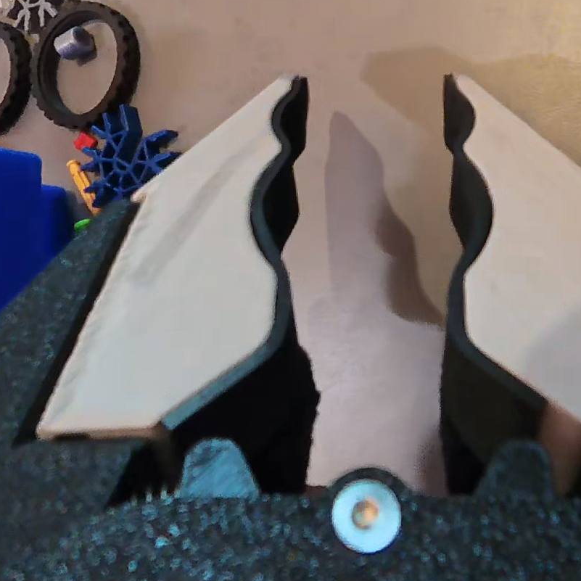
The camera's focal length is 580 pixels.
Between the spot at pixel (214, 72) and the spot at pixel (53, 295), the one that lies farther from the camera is the spot at pixel (214, 72).
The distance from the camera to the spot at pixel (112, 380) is 75 millimeters.
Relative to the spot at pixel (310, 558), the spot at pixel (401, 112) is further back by 97 millimeters.
